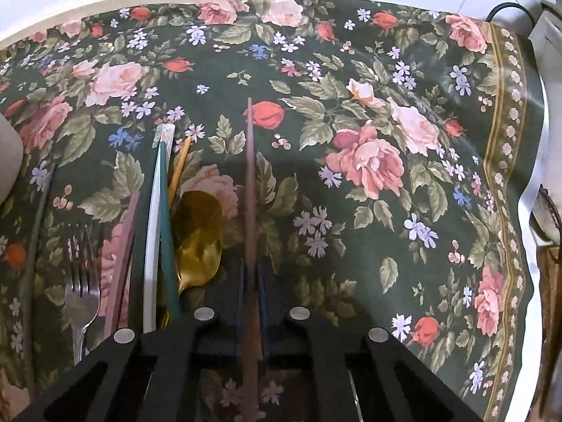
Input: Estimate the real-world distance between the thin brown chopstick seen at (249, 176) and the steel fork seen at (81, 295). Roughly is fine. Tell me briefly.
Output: Roughly 0.12m.
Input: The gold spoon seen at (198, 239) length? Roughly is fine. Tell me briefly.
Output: Maybe 0.05m.
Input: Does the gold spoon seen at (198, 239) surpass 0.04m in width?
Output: No.
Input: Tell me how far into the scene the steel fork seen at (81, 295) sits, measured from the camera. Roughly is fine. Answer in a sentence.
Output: That's 0.11m.
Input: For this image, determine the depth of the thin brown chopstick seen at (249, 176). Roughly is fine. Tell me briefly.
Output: Depth: 0.15m.
